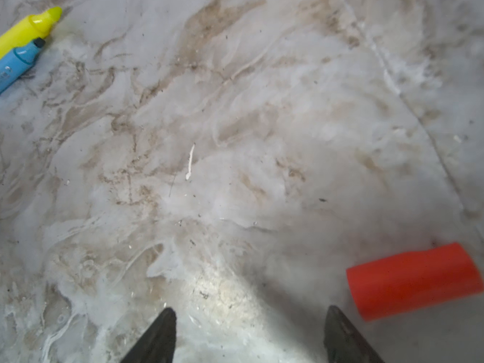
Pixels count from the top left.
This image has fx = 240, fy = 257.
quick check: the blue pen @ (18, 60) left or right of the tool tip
left

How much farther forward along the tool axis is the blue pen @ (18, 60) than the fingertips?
152 mm

